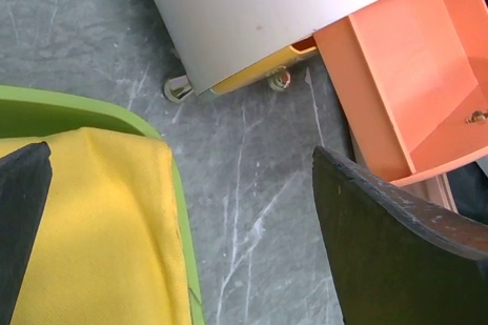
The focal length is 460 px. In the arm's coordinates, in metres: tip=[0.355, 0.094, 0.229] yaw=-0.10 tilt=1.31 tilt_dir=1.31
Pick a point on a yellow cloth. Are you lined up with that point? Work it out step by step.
Yellow cloth: at (104, 299)
Where the gripper would land if lowered vertically: (59, 205)
Gap right in the picture ≈ 0.032 m
Gap up in the picture ≈ -0.050 m
Picture right, in the arm's axes = (cos(yaw), sin(yaw)) = (cos(-0.10), sin(-0.10)) = (0.995, -0.100)
Picture up, in the arm's axes = (-sin(yaw), cos(yaw)) = (0.100, 0.995)
Move = gap right × picture right + gap up × picture up = 0.032 × (0.995, -0.100) + (-0.050) × (0.100, 0.995) = (0.027, -0.053) m
Goal = tip + move = (0.355, 0.094) + (0.027, -0.053) = (0.382, 0.041) m
Distance to move = √(0.027² + (-0.053)²) = 0.059 m
Lined up (within 0.02 m)? 0.059 ≥ 0.02, so no
